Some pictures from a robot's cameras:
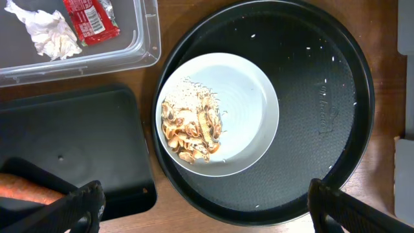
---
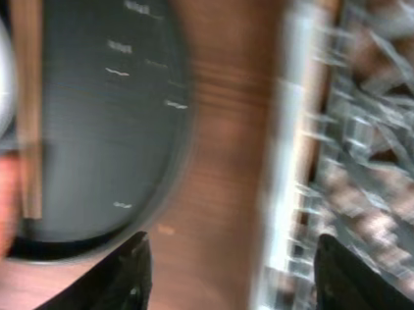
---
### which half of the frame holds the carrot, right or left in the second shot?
left

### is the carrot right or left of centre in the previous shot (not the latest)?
left

